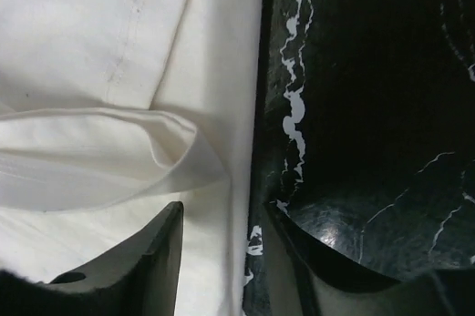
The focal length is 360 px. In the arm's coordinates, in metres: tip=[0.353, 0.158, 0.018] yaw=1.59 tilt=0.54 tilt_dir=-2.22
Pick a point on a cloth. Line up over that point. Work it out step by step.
Cloth: at (52, 34)
Where the gripper would land: (222, 208)
Error right in the image ≈ -0.075 m
Error up in the image ≈ 0.064 m
Image right, in the arm's axes = (cos(yaw), sin(yaw)) = (cos(1.59), sin(1.59)) = (-0.019, 1.000)
Image up, in the arm's axes = (-sin(yaw), cos(yaw)) = (-1.000, -0.019)
Move = error right * image right + error up * image up = -0.075 * (-0.019, 1.000) + 0.064 * (-1.000, -0.019) = (-0.063, -0.076) m
Goal = tip + move = (0.353, 0.158) + (-0.063, -0.076) = (0.290, 0.082) m
Distance to move = sqrt((-0.063)^2 + (-0.076)^2) = 0.099 m
Already lined up (within 0.02 m)? 0.099 >= 0.02, so no
